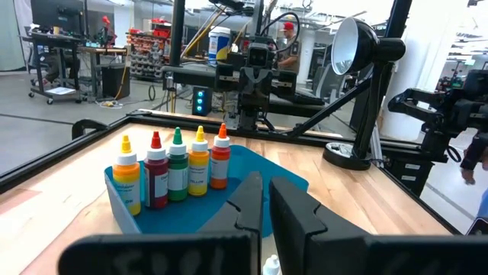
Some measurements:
**up/down in my cam frame to face the tray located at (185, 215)**
down

**how much further forward from the gripper tips to the orange-topped bottle located at (221, 149)**
30.0 cm

**What's the lateral misalignment of the orange-topped bottle located at (221, 149) relative to the jaws?**
5.4 cm left

**Could you estimate how far the yellow-topped bottle located at (126, 167) is from the fingertips of the gripper?**
28.1 cm

**Is the target, the tray, left or right of where the fingers are?**
left

**how much further forward from the gripper tips to the tray**
22.1 cm

